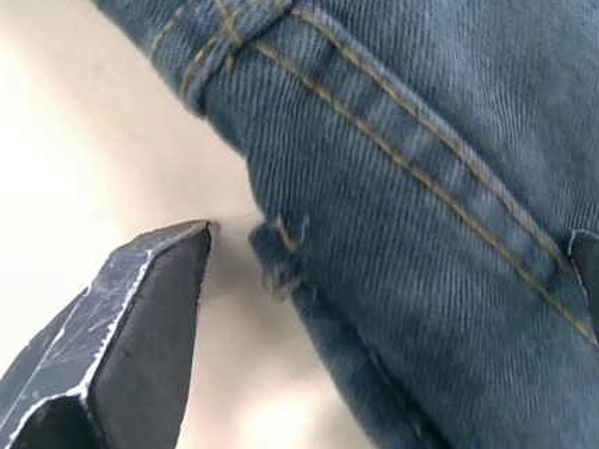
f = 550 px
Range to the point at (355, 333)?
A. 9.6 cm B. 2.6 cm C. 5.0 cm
A. 9.6 cm

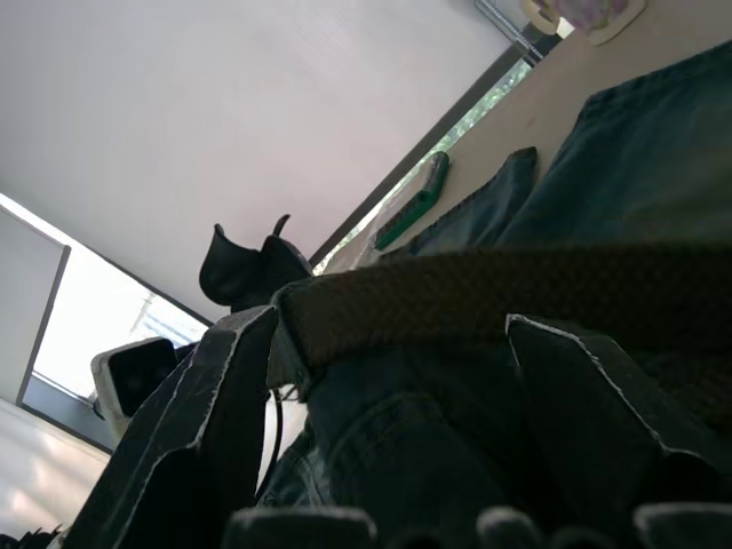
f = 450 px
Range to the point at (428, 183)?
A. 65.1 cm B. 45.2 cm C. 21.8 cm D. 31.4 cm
A. 65.1 cm

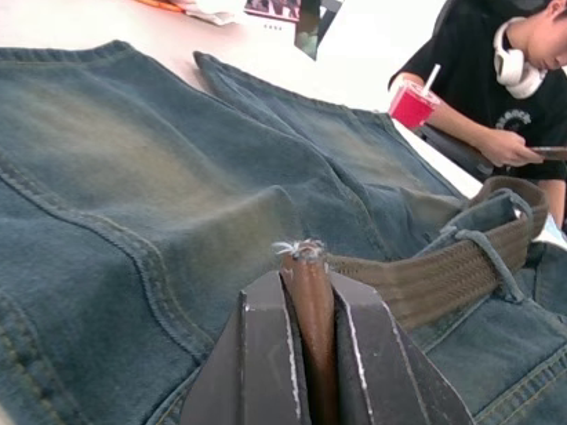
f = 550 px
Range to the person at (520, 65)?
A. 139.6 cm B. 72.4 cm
A. 139.6 cm

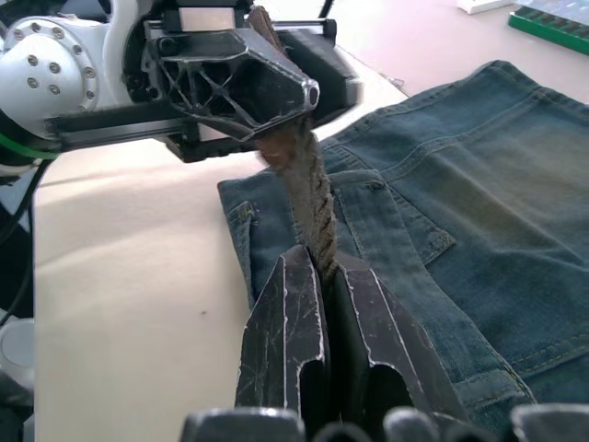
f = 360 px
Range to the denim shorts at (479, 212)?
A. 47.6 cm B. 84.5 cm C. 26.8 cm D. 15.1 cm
C. 26.8 cm

